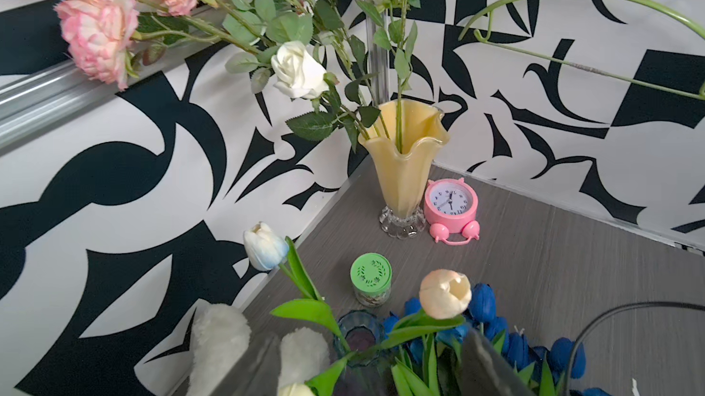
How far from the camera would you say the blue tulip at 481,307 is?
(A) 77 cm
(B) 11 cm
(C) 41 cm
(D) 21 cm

C

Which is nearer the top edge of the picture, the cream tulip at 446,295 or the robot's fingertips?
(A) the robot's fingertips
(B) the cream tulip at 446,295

B

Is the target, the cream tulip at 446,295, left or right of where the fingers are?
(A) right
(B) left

A

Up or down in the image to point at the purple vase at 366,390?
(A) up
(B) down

B

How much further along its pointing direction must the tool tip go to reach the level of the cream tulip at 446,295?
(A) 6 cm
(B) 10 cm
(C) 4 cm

B

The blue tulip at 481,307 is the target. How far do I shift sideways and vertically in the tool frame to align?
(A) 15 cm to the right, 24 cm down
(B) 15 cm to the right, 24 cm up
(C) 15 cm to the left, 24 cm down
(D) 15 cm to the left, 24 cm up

A

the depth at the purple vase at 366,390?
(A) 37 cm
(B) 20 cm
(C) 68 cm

A

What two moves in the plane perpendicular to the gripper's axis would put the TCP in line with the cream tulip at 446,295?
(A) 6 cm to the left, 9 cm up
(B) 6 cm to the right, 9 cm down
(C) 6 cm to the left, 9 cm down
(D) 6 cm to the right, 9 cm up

B

